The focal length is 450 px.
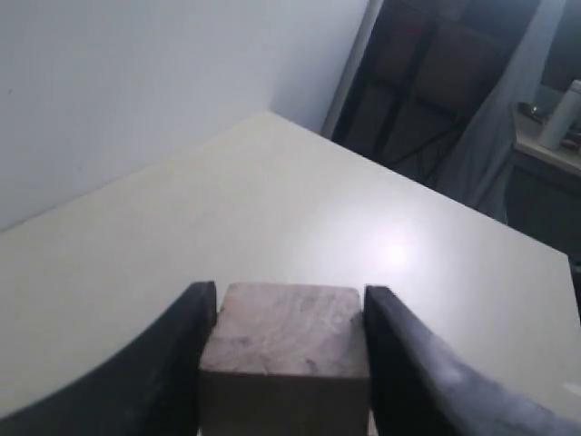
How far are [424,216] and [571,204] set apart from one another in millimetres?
2098

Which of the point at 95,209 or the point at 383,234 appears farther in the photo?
the point at 383,234

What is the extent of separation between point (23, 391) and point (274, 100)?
2.616 feet

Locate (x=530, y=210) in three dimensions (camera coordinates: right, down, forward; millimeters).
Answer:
(1370, 72, 2553)

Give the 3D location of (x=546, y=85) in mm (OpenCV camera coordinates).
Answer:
(1369, -592, 2393)

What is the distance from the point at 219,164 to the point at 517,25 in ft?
7.74

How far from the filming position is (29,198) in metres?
0.51

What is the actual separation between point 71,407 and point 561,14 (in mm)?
2587

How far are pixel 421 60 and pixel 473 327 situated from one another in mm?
2319

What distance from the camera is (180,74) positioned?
0.65 meters

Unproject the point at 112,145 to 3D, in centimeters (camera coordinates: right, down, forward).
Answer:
(-23.1, -6.8, 58.8)

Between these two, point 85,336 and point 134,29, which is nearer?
point 85,336

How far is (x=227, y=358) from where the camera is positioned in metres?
0.09

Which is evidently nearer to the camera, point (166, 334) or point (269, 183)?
point (166, 334)

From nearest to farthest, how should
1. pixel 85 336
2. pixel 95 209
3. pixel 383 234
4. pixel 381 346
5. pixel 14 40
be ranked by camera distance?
pixel 381 346, pixel 14 40, pixel 85 336, pixel 95 209, pixel 383 234

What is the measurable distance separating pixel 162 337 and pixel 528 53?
8.128ft

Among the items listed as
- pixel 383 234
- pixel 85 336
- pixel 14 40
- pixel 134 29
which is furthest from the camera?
pixel 383 234

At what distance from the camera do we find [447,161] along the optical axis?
2685mm

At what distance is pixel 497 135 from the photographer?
7.333 ft

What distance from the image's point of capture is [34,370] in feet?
1.26

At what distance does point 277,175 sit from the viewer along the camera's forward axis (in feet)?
2.61

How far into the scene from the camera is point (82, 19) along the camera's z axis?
449mm

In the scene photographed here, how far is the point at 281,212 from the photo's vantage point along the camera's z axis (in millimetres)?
701
